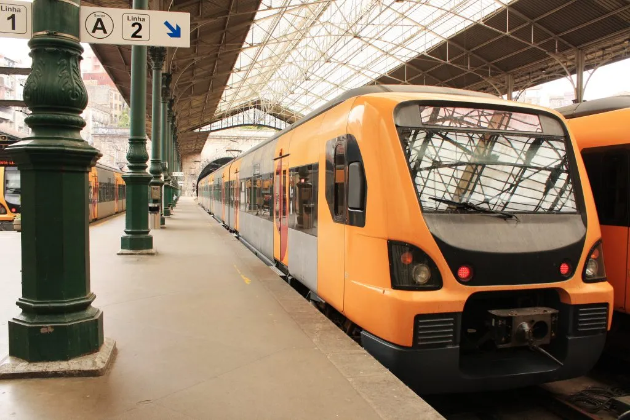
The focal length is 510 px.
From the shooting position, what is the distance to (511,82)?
990 inches

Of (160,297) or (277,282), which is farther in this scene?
(277,282)

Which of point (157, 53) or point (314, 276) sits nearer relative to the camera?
point (314, 276)

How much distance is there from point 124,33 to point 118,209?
29.5 meters

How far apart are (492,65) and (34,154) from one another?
2489cm

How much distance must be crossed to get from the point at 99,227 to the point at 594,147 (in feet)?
55.0

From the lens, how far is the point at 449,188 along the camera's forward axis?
4.45 m

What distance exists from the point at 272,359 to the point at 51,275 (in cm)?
188

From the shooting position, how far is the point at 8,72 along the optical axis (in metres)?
10.5

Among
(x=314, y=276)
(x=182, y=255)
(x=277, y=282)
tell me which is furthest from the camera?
(x=182, y=255)

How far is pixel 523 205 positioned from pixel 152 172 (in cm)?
1479

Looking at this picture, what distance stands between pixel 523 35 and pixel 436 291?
21.2m

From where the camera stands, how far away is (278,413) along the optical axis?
3.29 m

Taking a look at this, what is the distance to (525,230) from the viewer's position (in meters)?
4.43

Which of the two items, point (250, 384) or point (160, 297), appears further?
point (160, 297)

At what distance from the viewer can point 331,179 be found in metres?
5.62

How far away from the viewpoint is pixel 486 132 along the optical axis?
4746 mm

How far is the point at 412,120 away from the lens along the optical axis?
14.9 feet

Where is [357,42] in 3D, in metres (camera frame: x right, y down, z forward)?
(2.73, -10.87, 33.12)

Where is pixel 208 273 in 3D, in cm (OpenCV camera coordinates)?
(-184, 110, 883)

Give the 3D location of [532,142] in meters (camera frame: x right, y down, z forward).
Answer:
(2.06, -0.64, 4.86)

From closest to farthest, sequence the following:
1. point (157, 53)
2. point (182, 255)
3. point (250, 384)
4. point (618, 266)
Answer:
point (250, 384)
point (618, 266)
point (182, 255)
point (157, 53)

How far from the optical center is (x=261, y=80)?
158 ft
